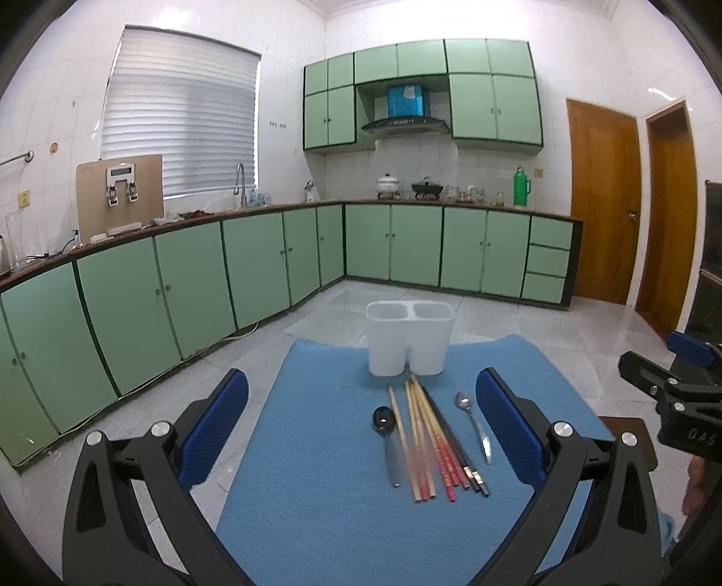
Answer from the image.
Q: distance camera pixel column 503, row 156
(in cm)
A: 218.6cm
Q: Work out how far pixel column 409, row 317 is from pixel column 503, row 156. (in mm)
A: 2554mm
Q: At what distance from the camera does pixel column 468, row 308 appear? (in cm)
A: 203.3cm
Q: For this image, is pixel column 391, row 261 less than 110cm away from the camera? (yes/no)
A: No
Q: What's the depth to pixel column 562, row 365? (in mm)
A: 1229mm
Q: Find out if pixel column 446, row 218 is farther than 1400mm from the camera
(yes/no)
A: Yes
